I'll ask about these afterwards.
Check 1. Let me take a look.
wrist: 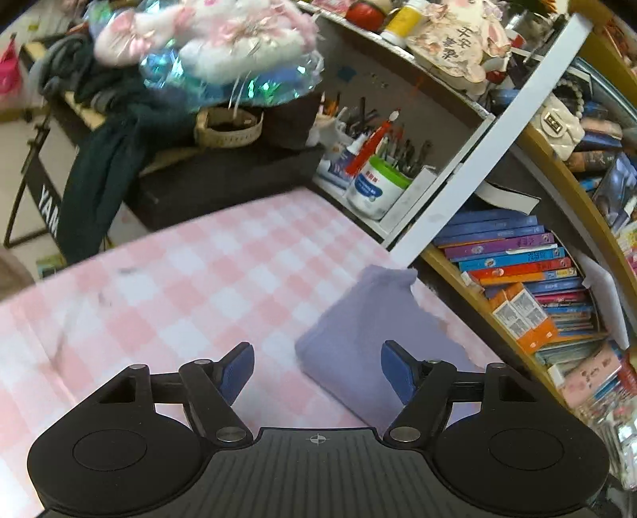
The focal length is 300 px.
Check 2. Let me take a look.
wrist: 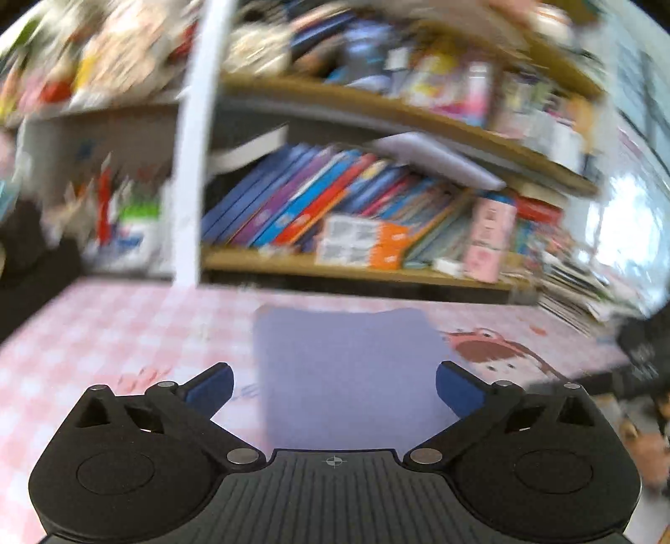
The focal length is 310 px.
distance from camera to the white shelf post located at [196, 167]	15.2 inches.
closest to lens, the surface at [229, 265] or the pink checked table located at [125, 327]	The pink checked table located at [125, 327].
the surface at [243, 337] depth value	13.2 inches.
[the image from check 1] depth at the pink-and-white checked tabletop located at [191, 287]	8.3 inches.
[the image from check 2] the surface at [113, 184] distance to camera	20.5 inches.
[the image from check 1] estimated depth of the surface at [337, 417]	7.9 inches.
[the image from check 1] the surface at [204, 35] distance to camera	9.7 inches.
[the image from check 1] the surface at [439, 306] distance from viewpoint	18.0 inches.
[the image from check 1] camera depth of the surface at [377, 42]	16.5 inches.
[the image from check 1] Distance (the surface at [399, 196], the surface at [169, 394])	20.7 inches.
